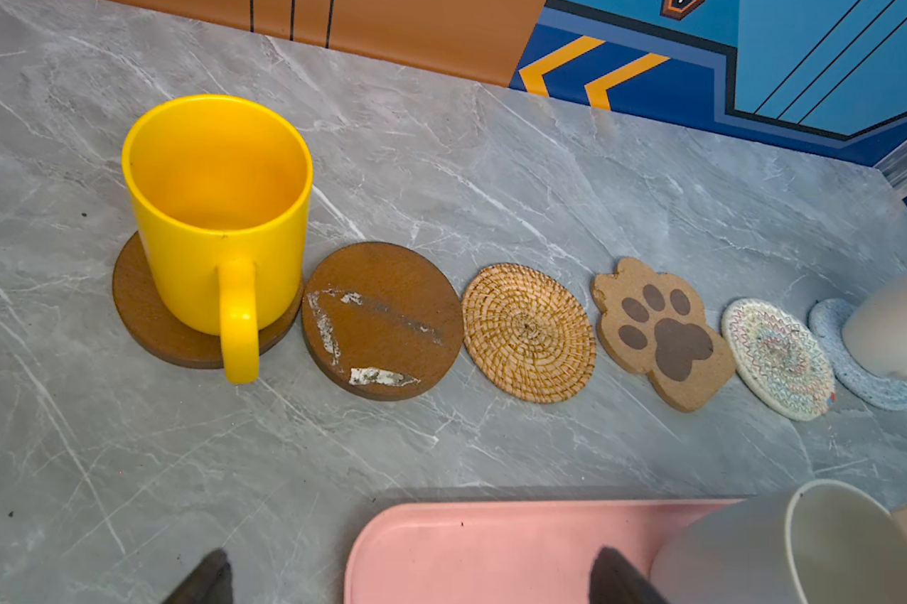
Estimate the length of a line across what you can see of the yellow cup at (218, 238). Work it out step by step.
Real size: about 7.6 cm
Opposite edges: (147, 258), (307, 214)
Size in pixels = sqrt((307 - 147)^2 + (258 - 214)^2) = 166 px
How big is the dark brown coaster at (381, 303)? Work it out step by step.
Real size: about 10.6 cm
Opposite edges: (303, 321), (462, 321)
Size in pixels = 462 - 303 = 159 px
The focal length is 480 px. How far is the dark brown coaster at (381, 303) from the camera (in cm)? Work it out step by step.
Depth = focal length * real size / size in pixels = 480 * 10.6 / 159 = 32.0 cm
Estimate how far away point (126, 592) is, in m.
0.220
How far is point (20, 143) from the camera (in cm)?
32.2
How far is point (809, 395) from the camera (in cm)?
39.1
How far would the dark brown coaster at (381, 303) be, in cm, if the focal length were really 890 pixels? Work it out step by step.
Depth = focal length * real size / size in pixels = 890 * 10.6 / 159 = 59.3 cm
